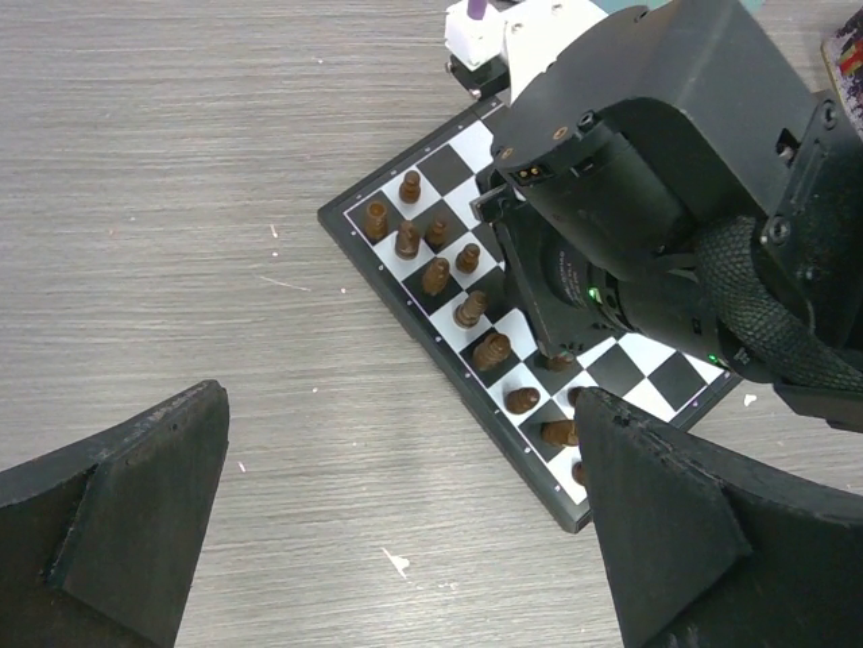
With respect to the fingers, the checkered board at (673,385) is located on the right.
In the pointing direction, the distance still to close between the jaws and the checkered board at (673,385) is 0.15 m.
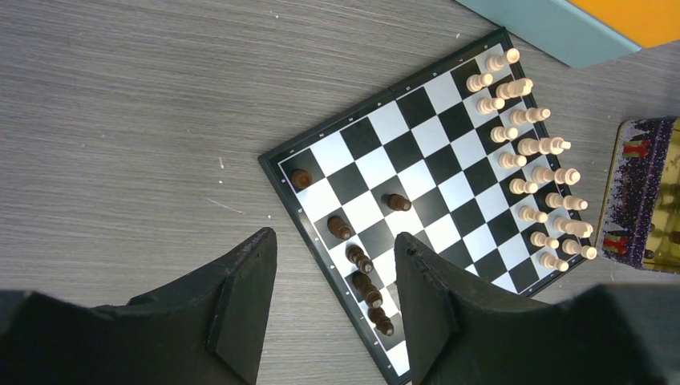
With respect to the fingers, the checkered board at (406,146) is located on the right.
In the pointing direction, the distance still to close between the jaws and the dark pawn at (371,296) is 0.04 m.
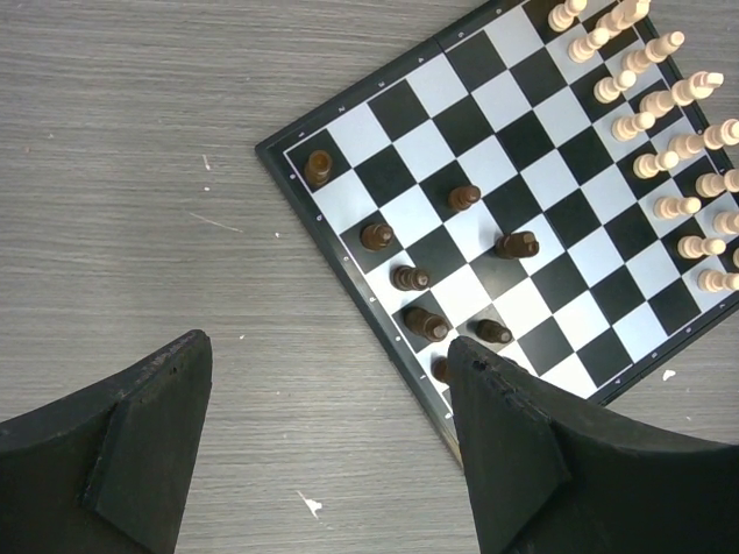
With respect to the fingers, the dark pawn at (516,244) is located on the right.
In the pointing direction, the distance still to close between the jaws and the dark pawn at (516,244) is 0.14 m.
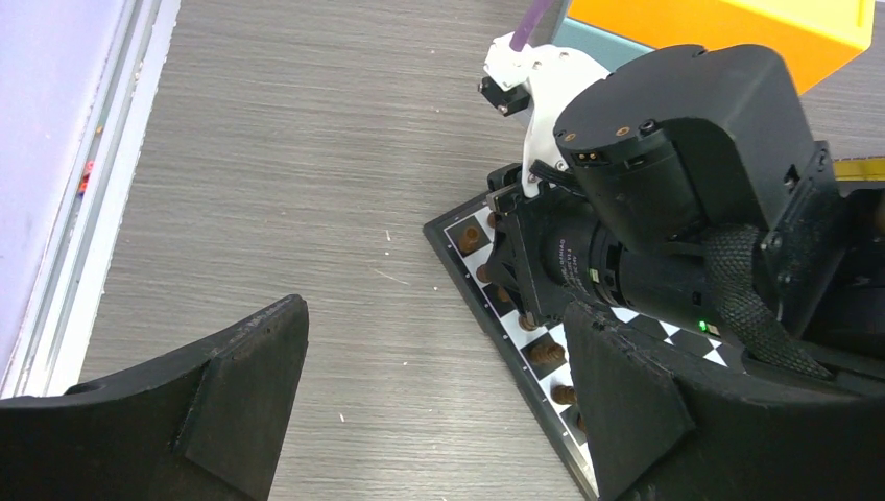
With respect to the fingers, the checkered board at (539,378) is located on the right.
In the pointing direction, the distance still to close between the jaws and the checkered board at (539,378) is 0.09 m.
